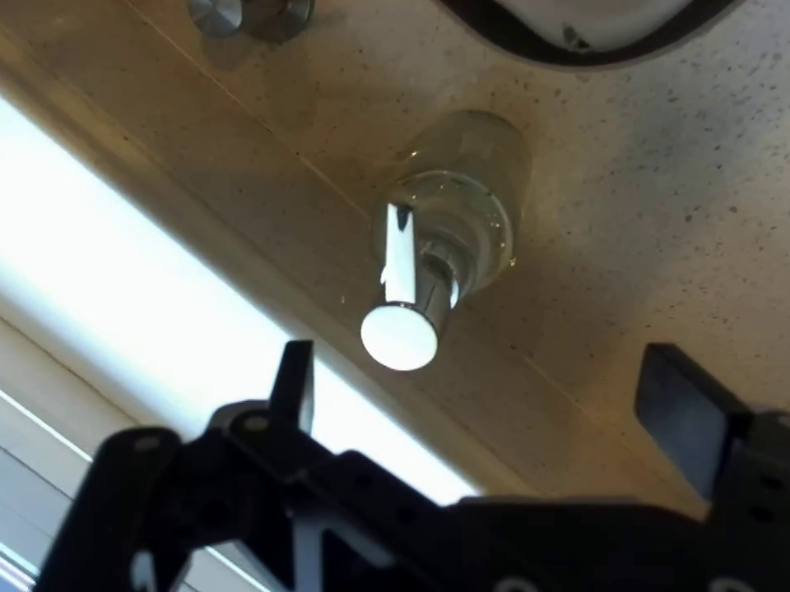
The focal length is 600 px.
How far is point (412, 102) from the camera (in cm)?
36.3
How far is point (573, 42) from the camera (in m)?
0.349
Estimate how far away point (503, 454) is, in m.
0.345
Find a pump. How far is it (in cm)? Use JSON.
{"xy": [400, 339], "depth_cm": 20.8}
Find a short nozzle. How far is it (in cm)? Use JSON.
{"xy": [400, 254], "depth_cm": 19.7}
